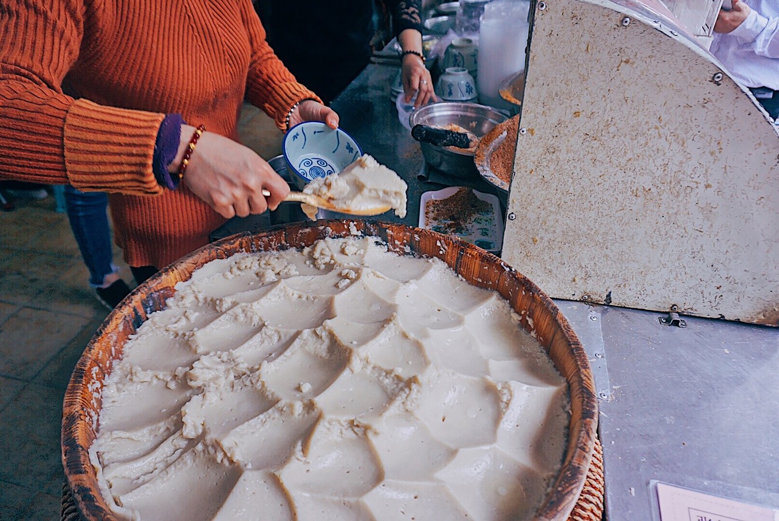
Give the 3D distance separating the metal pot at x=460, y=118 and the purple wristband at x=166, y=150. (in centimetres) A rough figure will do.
70cm.

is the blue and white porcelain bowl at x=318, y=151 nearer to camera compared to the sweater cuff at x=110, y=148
No.

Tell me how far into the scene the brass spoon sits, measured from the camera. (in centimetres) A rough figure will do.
72cm.

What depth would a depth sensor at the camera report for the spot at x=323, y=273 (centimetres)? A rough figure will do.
72cm.

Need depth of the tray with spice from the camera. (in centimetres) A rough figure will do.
92cm.

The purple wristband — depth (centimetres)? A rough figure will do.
63cm.

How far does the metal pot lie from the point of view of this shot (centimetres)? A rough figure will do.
120cm.

